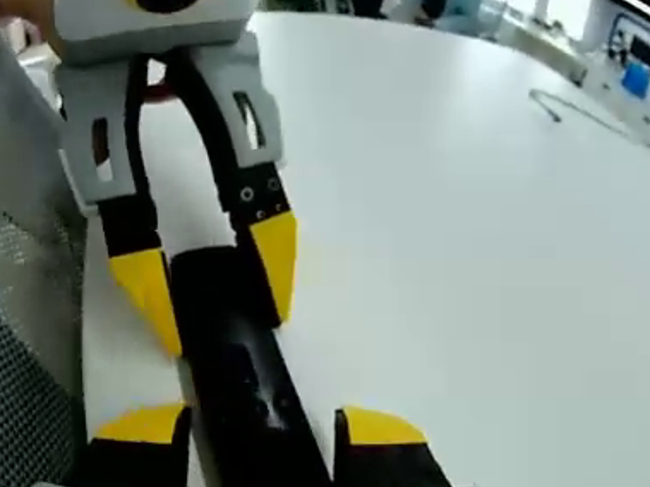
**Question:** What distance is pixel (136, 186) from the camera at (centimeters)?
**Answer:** Roughly 12.2 cm

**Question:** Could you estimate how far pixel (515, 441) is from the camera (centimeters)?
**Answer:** Roughly 14.0 cm

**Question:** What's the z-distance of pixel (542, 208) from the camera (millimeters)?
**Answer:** Roughly 281 mm

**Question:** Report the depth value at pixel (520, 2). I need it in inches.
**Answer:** Roughly 156.1 in

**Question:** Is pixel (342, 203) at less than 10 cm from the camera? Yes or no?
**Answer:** No

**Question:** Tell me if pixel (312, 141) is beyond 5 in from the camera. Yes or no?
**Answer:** Yes

